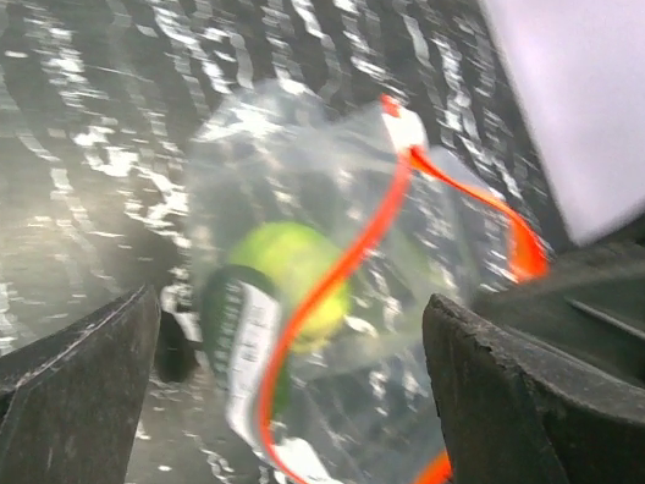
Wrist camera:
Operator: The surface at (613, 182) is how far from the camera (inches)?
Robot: 27.4 inches.
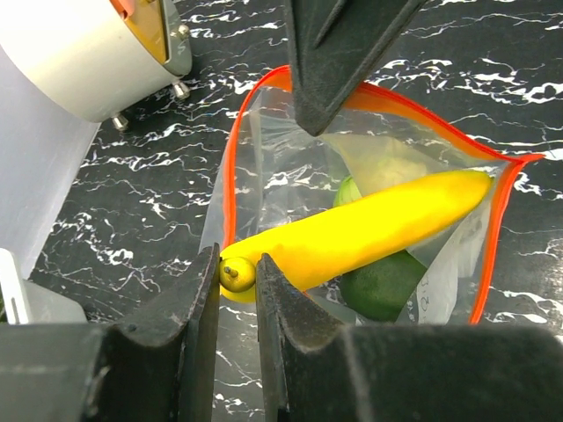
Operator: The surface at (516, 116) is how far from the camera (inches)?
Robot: 16.8 inches.
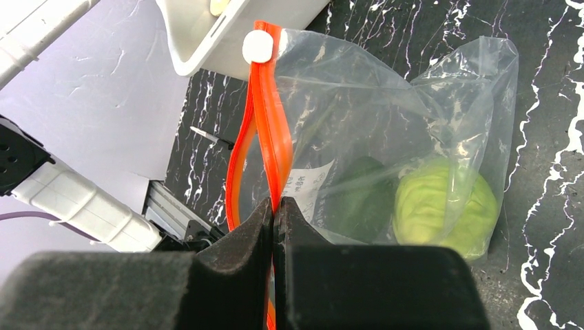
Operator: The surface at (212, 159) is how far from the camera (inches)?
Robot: 24.3 inches.
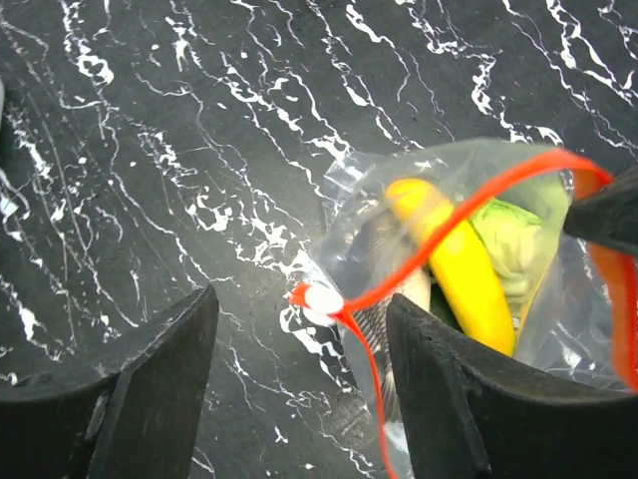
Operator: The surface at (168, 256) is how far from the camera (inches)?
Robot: 15.3 inches.
